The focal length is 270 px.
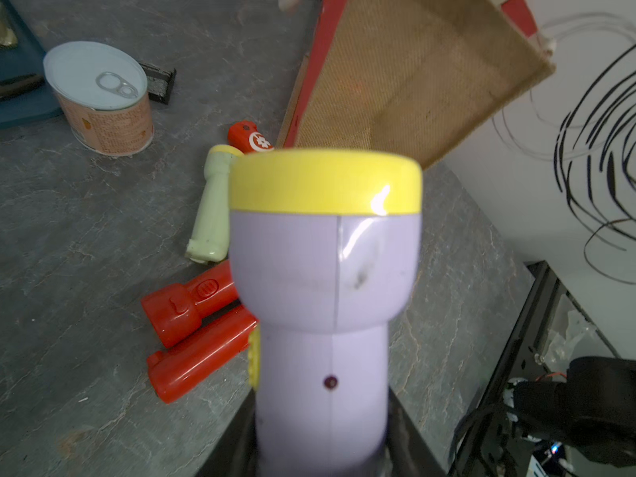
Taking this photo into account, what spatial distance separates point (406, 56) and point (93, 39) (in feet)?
1.219

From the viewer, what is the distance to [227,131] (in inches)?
14.07

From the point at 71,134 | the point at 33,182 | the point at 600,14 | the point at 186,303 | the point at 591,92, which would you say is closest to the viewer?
the point at 186,303

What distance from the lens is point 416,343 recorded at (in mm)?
348

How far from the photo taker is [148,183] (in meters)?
0.291

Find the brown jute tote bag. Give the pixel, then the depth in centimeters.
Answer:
(417,81), 27.2 centimeters

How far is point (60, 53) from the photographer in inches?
9.49

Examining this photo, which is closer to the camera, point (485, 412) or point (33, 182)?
point (33, 182)

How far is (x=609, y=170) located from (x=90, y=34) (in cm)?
76.2

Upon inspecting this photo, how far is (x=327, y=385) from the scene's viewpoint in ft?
0.179

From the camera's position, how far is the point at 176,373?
0.689ft

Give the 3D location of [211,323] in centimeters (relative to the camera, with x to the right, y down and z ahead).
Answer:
(-9.4, 7.1, 23.8)

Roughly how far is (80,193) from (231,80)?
0.794 ft

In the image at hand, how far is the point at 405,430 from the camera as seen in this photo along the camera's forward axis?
0.225 ft

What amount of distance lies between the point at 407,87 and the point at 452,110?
0.051 m

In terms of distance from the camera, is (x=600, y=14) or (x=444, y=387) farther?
(x=600, y=14)

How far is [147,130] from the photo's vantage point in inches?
11.59

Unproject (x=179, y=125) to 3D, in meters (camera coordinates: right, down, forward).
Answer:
(-0.171, -0.130, 0.333)
